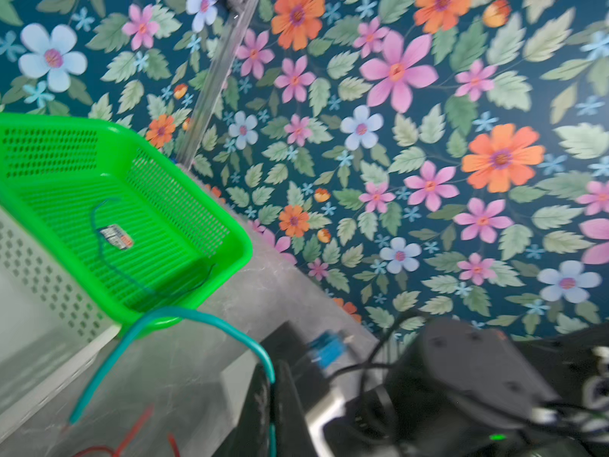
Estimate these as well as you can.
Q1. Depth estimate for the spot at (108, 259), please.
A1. roughly 36.1cm

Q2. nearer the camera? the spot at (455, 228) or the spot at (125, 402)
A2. the spot at (125, 402)

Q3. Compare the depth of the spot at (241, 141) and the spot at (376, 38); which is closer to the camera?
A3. the spot at (376, 38)

